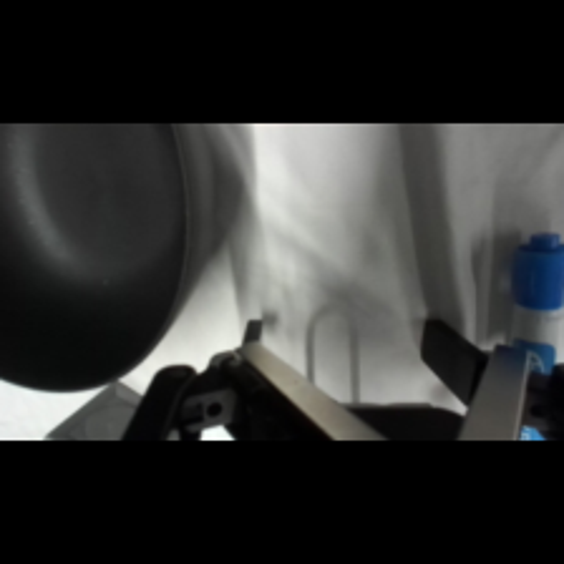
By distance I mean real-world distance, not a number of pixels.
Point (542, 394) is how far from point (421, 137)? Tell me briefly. Straight-line distance, point (421, 137) to point (542, 394): 4.1 inches.
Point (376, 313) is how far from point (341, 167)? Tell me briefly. Straight-line distance, point (341, 167) to point (376, 313): 2.9 inches.
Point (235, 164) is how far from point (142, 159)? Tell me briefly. Straight-line distance, point (142, 159) to point (235, 164): 2.0 inches.
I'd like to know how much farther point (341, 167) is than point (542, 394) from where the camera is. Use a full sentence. Point (341, 167) is more remote from the camera than point (542, 394) by 1.5 inches.
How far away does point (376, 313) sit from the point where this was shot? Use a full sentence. Point (376, 313) lies at roughly 6.1 inches from the camera.
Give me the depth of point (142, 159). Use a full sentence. Looking through the camera, point (142, 159) is about 6.2 inches away.
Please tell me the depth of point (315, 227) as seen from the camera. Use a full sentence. In camera coordinates, point (315, 227) has a depth of 5.8 inches.
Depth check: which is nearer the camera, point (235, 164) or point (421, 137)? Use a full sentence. Of point (235, 164) and point (421, 137), the shallower in depth is point (421, 137).
